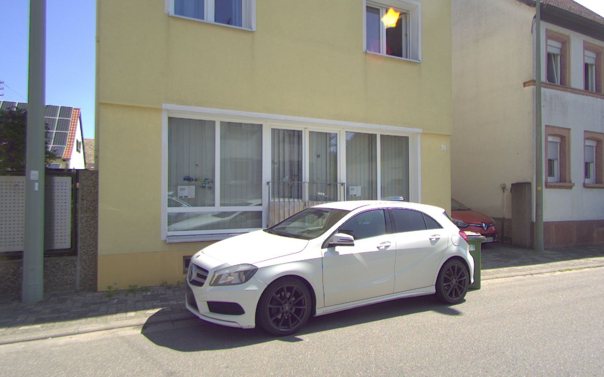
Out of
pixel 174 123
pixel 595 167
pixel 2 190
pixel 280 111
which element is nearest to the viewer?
pixel 2 190

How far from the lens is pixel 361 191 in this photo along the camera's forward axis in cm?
815

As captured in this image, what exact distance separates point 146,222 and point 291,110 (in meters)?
3.25

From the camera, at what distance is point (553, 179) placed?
426 inches

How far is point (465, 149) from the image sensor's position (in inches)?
487

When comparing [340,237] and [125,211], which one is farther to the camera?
[125,211]

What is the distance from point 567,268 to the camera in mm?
7919

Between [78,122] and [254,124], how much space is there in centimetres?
3186

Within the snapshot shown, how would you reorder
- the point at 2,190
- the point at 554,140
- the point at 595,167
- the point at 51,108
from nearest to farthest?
the point at 2,190 → the point at 554,140 → the point at 595,167 → the point at 51,108

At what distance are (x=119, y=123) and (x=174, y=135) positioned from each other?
1004 millimetres

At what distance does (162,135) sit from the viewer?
588cm

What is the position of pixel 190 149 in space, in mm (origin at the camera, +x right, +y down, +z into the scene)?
(-2045, -694, 6453)

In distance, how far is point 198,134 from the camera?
654 cm

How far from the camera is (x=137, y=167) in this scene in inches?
225

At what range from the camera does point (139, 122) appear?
5.72 metres

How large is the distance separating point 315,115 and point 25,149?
4769mm

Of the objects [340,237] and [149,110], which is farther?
[149,110]

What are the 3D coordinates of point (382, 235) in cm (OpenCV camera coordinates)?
(105, 59, 472)

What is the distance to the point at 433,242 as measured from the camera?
507 cm

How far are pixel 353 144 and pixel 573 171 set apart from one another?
7.95 m

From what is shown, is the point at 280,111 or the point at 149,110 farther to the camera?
the point at 280,111

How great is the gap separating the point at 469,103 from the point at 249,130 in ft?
28.4

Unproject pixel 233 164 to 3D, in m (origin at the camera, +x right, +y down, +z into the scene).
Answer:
(-1.34, -0.45, 6.85)
